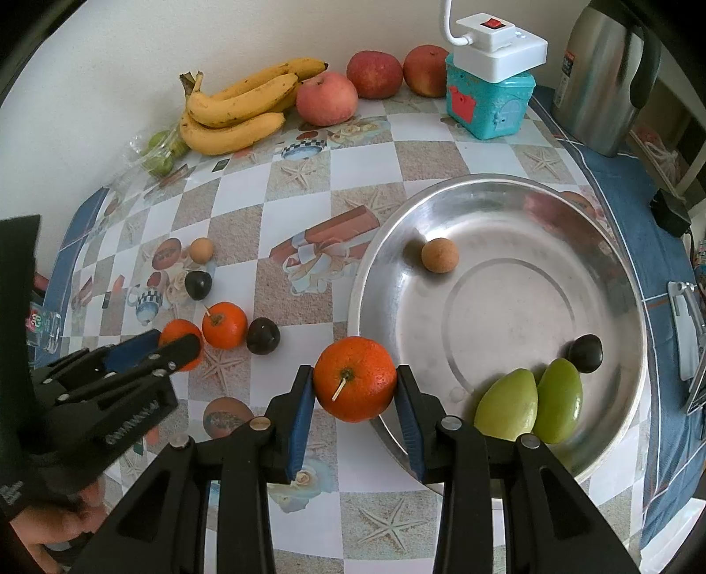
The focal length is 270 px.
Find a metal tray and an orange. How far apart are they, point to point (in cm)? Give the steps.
Metal tray: pixel (538, 280), depth ≈ 17.8 cm
Orange: pixel (361, 361), depth ≈ 10.5 cm
Offset across the image ≈ 15.1 cm
Depth offset = 17.8 − 10.5 = 7.3 cm
Straight-line distance = √(offset across the image² + depth offset²) = √(15.1² + 7.3²) = 16.8 cm
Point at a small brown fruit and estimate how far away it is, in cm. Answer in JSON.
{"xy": [440, 254], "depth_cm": 17.8}
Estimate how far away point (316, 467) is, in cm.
16.4
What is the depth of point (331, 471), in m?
0.16
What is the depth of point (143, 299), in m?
0.24
